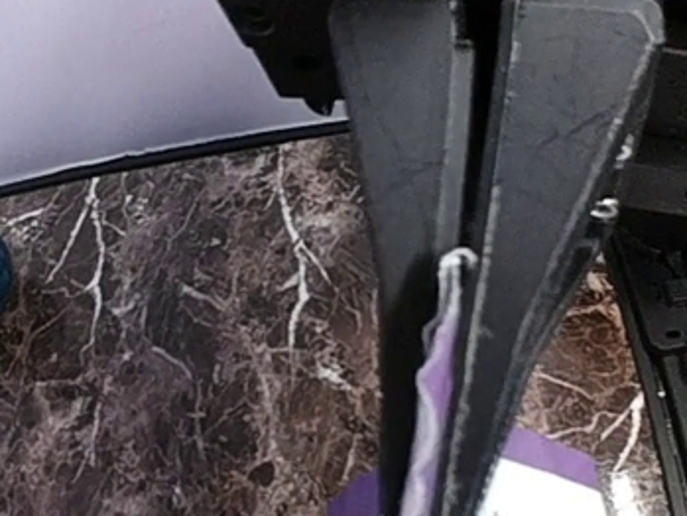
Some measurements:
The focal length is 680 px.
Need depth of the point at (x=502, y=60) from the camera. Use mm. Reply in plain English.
87 mm from the camera.

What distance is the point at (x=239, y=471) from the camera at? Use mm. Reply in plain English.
It's 398 mm away.

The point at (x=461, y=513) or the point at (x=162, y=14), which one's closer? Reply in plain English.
Looks like the point at (x=461, y=513).

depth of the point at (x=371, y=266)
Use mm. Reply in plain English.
Its depth is about 479 mm.

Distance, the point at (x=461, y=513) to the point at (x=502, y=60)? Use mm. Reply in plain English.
It's about 62 mm.

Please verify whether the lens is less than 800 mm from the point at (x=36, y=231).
Yep

